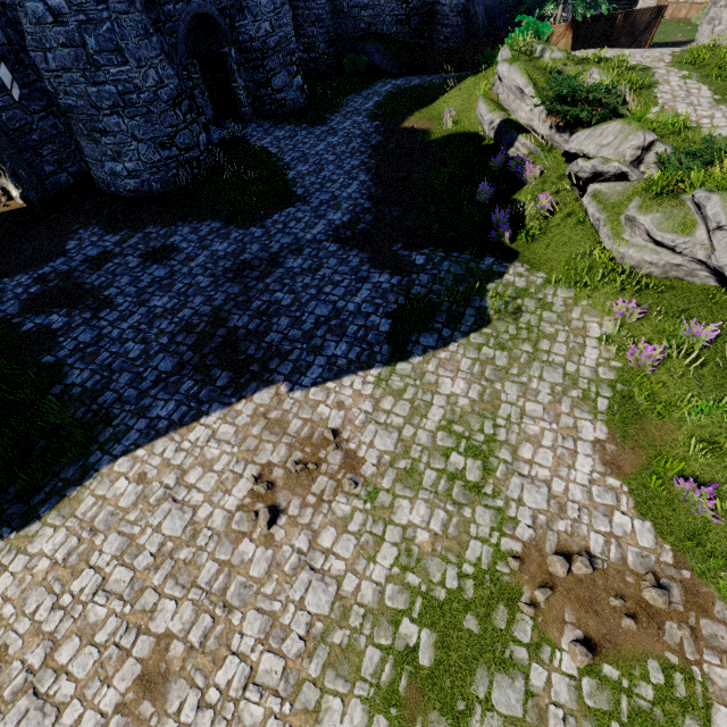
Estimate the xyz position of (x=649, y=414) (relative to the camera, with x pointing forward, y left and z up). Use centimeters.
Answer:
(712, -560, -99)

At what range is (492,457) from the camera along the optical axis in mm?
6750

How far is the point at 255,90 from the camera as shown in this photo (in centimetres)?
1759

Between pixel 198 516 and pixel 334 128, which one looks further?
pixel 334 128

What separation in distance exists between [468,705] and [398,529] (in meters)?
2.28

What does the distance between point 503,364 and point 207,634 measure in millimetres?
7191

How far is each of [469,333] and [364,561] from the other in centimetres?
540

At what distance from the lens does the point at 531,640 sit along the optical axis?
512cm

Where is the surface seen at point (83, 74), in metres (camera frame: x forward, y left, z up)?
(11.22, 8.64, 8.92)

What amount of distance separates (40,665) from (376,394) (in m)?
6.52

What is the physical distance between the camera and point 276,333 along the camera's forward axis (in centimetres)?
891

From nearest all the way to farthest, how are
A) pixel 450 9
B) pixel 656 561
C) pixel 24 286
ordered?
pixel 656 561 → pixel 24 286 → pixel 450 9

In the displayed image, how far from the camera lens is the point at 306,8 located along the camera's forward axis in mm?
20469

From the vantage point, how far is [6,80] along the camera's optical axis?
37.2ft

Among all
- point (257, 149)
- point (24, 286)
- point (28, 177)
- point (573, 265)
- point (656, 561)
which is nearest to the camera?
point (656, 561)

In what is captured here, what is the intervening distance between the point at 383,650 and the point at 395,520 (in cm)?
174

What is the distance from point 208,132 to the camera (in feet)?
51.9

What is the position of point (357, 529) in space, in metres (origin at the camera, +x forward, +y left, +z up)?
(6.06, 0.10, -2.77)

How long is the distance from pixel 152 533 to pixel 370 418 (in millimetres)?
4264

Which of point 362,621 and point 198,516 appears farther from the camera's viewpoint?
point 198,516

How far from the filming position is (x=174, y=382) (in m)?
8.22

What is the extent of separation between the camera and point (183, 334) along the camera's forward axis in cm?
917

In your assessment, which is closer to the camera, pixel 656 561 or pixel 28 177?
pixel 656 561
